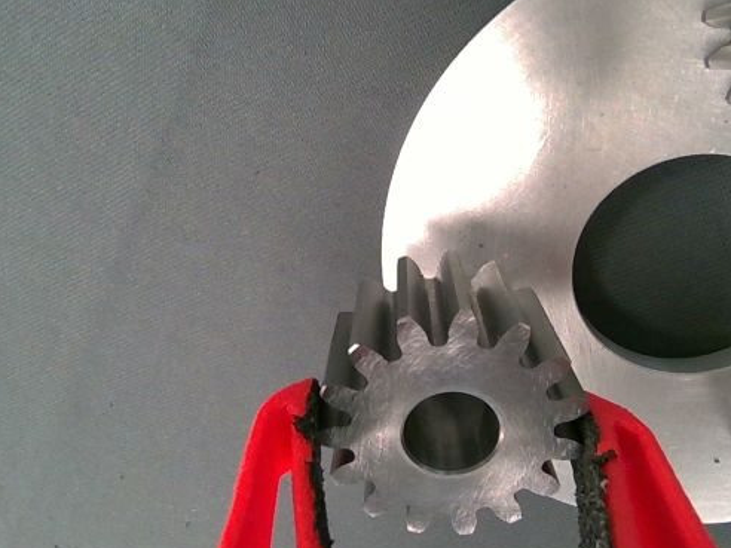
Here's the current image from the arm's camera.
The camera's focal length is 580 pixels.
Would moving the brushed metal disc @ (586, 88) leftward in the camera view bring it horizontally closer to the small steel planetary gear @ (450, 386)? Yes
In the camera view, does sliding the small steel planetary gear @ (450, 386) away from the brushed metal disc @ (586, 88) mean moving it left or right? Left
